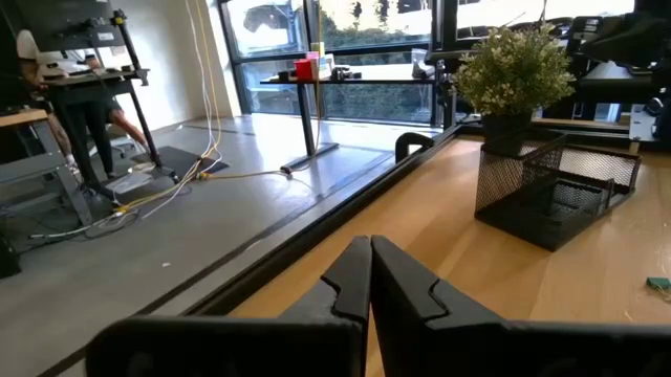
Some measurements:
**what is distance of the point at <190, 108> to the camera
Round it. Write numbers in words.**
Four hundred seventy-two centimetres.

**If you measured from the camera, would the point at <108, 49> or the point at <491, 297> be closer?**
The point at <491, 297>.

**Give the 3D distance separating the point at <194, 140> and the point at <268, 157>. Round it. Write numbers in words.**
One hundred thirty-eight centimetres.

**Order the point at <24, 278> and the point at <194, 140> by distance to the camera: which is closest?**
The point at <24, 278>.

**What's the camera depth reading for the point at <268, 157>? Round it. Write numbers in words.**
Three hundred thirty-one centimetres.

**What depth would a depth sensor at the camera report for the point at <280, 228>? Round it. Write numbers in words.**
Two hundred ten centimetres.

